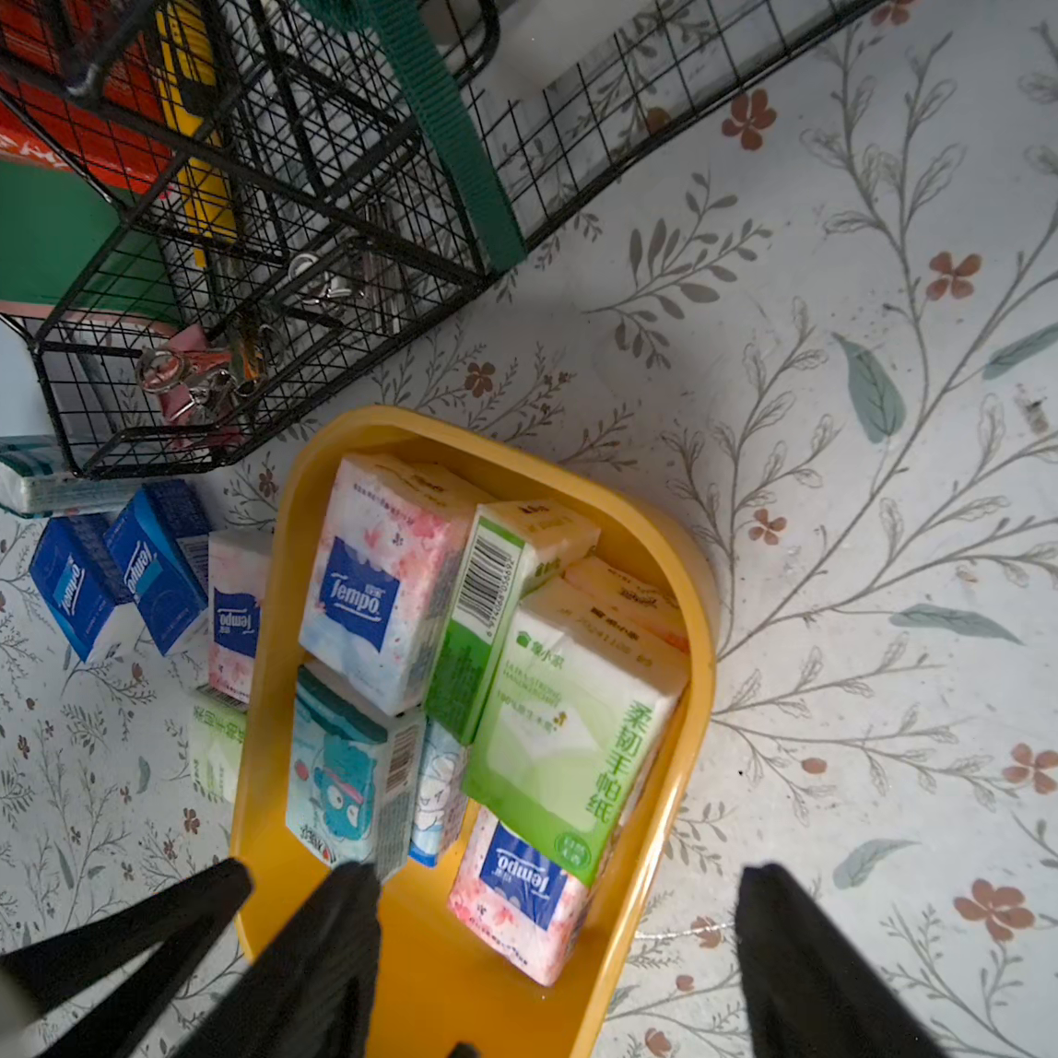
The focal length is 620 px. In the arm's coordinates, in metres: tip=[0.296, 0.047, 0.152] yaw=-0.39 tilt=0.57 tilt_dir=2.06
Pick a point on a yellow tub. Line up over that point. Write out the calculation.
Yellow tub: pixel (453, 993)
Spot straight below the gripper: (701, 713)
Gap right in the image: about -0.120 m
Gap up in the image: about -0.161 m
Image right, in the arm's axes = (cos(yaw), sin(yaw)) = (cos(-0.39), sin(-0.39)) = (0.925, -0.380)
Image up, in the arm's axes = (-sin(yaw), cos(yaw)) = (0.380, 0.925)
Move = gap right * image right + gap up * image up = -0.120 * (0.925, -0.380) + (-0.161) * (0.380, 0.925) = (-0.172, -0.103) m
Goal = tip + move = (0.296, 0.047) + (-0.172, -0.103) = (0.124, -0.056) m
Length of the move = sqrt((-0.172)^2 + (-0.103)^2) = 0.200 m
Lined up before moving (within 0.02 m)? 0.200 >= 0.02, so no
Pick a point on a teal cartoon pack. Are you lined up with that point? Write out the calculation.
Teal cartoon pack: pixel (355, 750)
Spot straight below the gripper: (701, 713)
Gap right in the image: about -0.127 m
Gap up in the image: about -0.036 m
Image right, in the arm's axes = (cos(yaw), sin(yaw)) = (cos(-0.39), sin(-0.39)) = (0.925, -0.380)
Image up, in the arm's axes = (-sin(yaw), cos(yaw)) = (0.380, 0.925)
Move = gap right * image right + gap up * image up = -0.127 * (0.925, -0.380) + (-0.036) * (0.380, 0.925) = (-0.131, 0.015) m
Goal = tip + move = (0.296, 0.047) + (-0.131, 0.015) = (0.165, 0.062) m
Length of the move = sqrt((-0.131)^2 + 0.015^2) = 0.132 m
Lined up (within 0.02 m)? 0.132 >= 0.02, so no
